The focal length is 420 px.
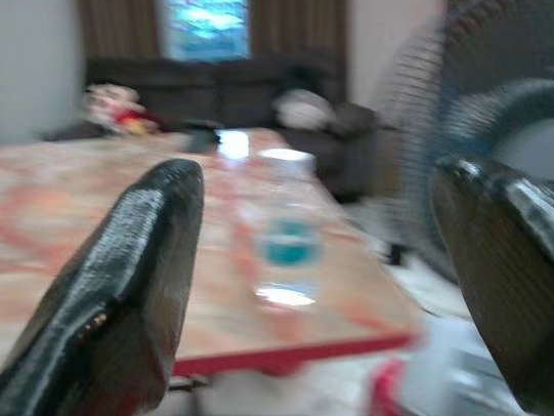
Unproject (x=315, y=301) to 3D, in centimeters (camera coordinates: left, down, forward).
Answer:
(-3.3, 8.2, 36.8)

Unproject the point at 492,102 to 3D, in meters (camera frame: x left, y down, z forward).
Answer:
(-0.208, -0.102, 0.406)

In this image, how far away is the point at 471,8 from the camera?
1.226ft

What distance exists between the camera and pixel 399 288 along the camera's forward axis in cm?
38.7

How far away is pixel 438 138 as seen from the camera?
425mm

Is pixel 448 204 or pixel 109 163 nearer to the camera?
pixel 448 204

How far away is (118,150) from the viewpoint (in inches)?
35.78

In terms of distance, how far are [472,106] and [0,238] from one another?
55.2cm

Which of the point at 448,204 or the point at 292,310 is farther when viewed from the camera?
the point at 292,310

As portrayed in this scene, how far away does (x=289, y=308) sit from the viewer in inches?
14.08

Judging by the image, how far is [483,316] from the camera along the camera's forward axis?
80mm

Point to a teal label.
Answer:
(286, 229)

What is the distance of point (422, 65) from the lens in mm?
403

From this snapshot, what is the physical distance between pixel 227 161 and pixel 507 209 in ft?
2.508

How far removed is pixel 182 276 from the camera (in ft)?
0.249

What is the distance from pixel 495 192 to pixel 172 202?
0.185ft

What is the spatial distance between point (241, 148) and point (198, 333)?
624 mm
